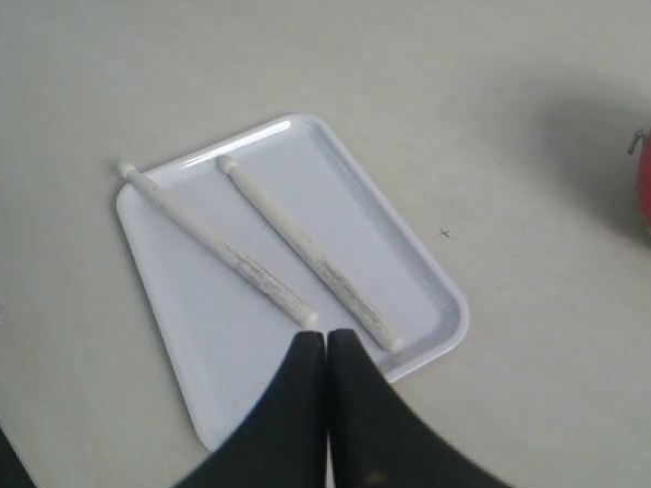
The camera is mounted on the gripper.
The point at (346, 356) or the tray at (199, 342), which one's closer?
1: the point at (346, 356)
2: the tray at (199, 342)
=> 1
which of the point at (228, 402) and the point at (45, 266) does the camera see from farther away
1: the point at (45, 266)
2: the point at (228, 402)
=> 1
please estimate depth for the point at (483, 25)
1: 22.2 in
2: 99.3 in
3: 60.3 in
4: 36.6 in
=> 1
What's the distance from my viewpoint to the point at (13, 276)?
1: 49.9 in
2: 28.9 in
3: 16.8 in
4: 9.7 in
=> 3
Estimate how far from the lens the point at (375, 210) is.
1: 27.0 in
2: 17.2 in
3: 10.9 in
=> 2
